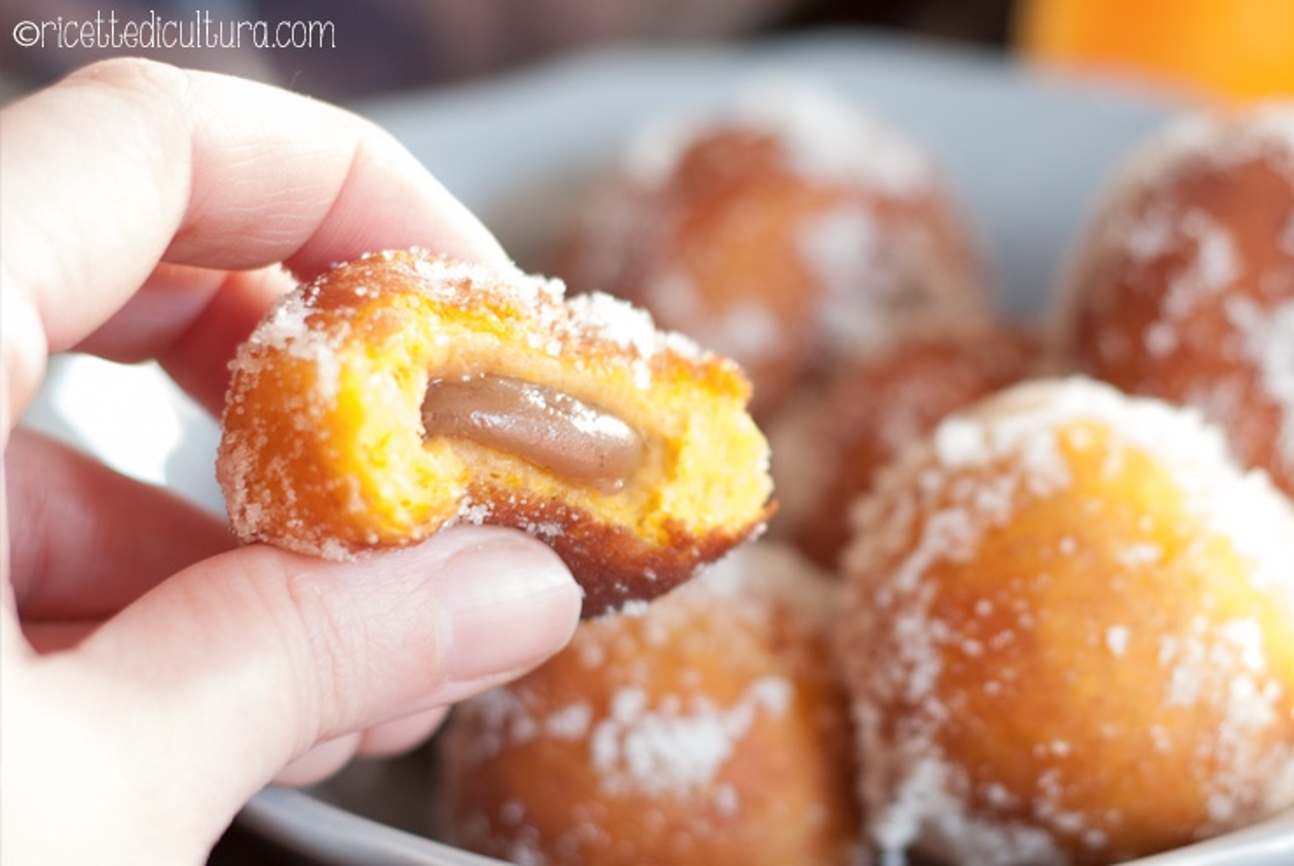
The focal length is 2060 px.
[request] What's the camera's distance to the bitten doughnut located at 490,424?
[reply] Approximately 215mm
[request] Say which is physically larger, the bitten doughnut located at 490,424 or the creamy brown filling located at 535,427.
[reply] The bitten doughnut
